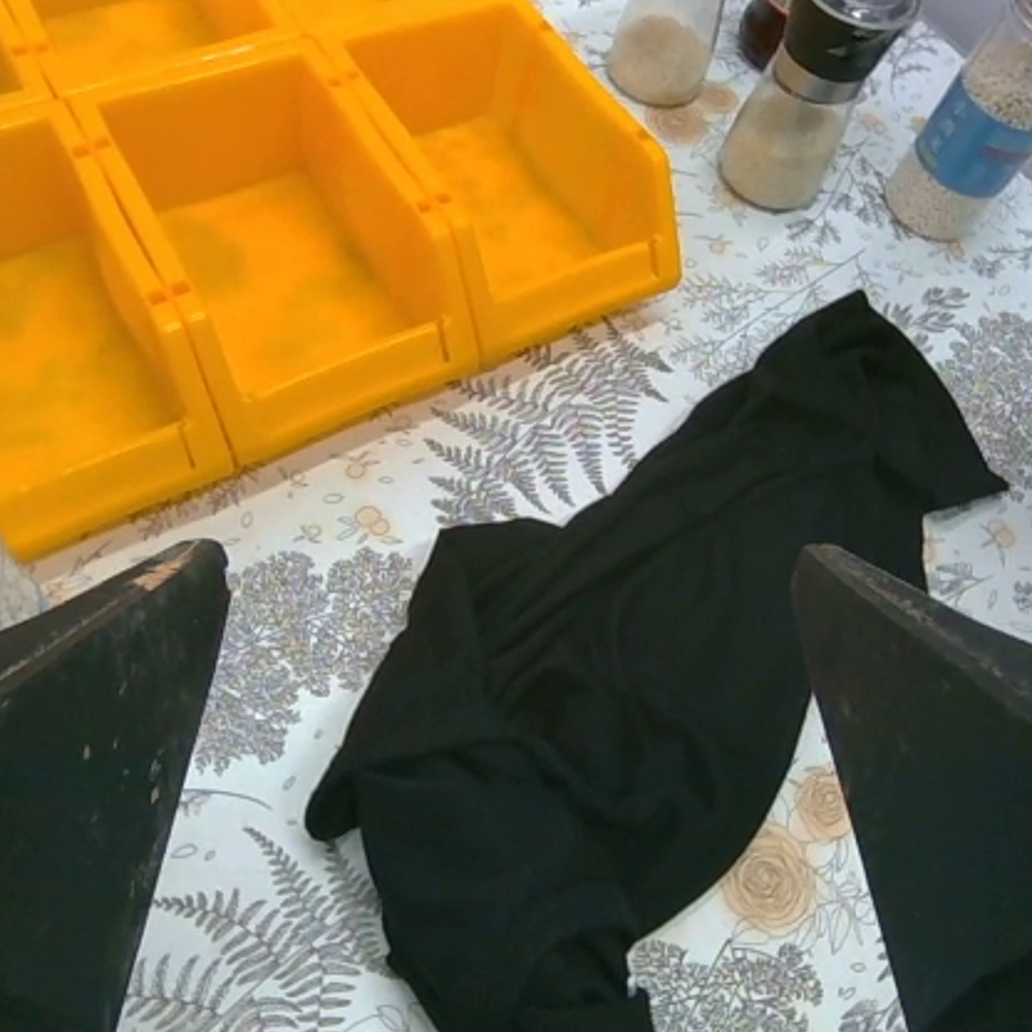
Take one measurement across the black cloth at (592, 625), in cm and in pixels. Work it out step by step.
Physical size ≈ 17.1 cm
Edges: (446, 531), (792, 755)
Size in the image = √((792 − 446)² + (755 − 531)²) = 412 px
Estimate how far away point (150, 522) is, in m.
0.420
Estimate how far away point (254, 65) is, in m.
0.460
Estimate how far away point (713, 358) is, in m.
0.514
